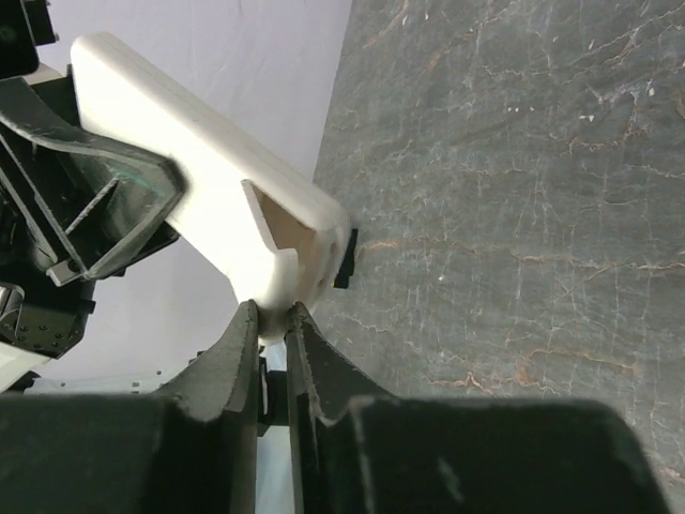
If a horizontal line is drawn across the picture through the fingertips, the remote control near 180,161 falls above it.
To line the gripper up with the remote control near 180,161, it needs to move 0.032 m left.
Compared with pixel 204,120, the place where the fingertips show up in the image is lower.
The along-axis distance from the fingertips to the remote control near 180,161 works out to 0.045 m.
